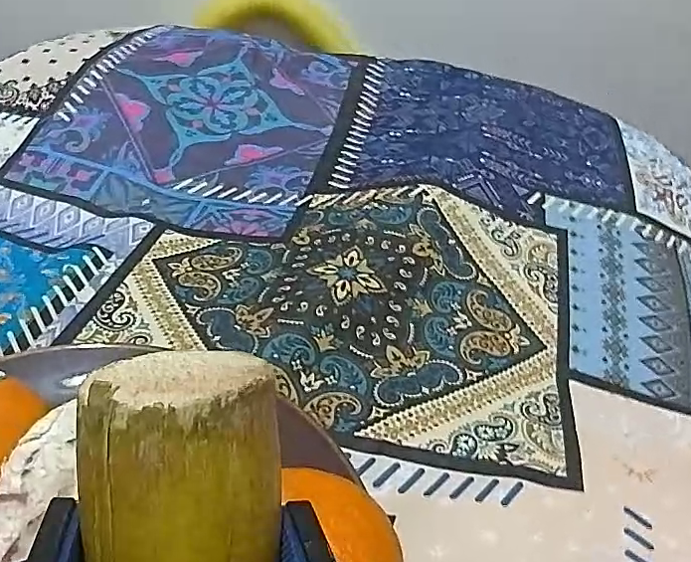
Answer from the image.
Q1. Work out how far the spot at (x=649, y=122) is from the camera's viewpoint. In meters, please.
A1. Roughly 1.181 meters.

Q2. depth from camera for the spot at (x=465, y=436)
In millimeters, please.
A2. I'd estimate 250 millimeters.

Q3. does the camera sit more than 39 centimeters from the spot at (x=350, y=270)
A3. No

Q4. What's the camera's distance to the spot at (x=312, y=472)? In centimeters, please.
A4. It's 16.4 centimeters away.

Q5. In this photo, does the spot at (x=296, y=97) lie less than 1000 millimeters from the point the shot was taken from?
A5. Yes

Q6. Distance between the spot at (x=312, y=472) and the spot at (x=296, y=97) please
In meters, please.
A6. approx 0.360 meters

